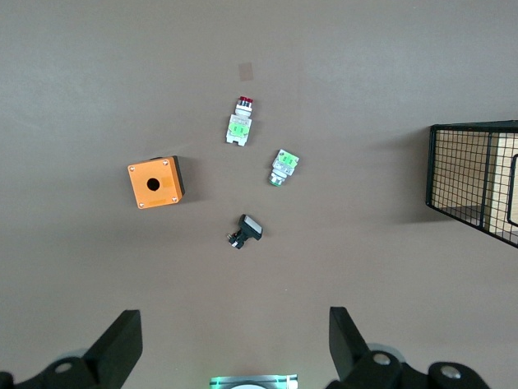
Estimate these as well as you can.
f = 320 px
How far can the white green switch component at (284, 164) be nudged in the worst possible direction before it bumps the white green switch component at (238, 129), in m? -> approx. 0.06 m
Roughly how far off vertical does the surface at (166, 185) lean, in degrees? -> approx. 88°
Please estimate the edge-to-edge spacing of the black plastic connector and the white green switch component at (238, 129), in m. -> approx. 0.13 m
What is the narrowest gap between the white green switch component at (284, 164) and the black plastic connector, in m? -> approx. 0.08 m
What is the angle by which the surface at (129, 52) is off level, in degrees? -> approx. 0°
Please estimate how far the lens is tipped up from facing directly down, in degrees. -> approx. 13°
